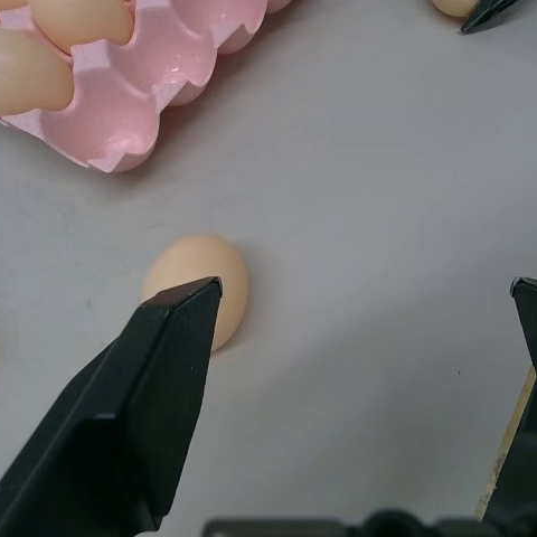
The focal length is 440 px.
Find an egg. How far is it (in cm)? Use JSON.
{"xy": [16, 73], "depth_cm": 18.3}
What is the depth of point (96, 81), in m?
0.197
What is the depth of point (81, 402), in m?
0.061
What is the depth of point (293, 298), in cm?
18.8
